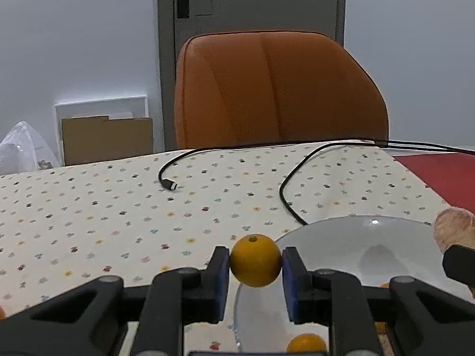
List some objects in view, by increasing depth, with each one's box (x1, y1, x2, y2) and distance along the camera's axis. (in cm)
white plate: [234, 216, 474, 352], 27.8 cm
brown leather chair: [174, 31, 388, 148], 62.1 cm
brown cardboard box: [61, 116, 153, 165], 154.8 cm

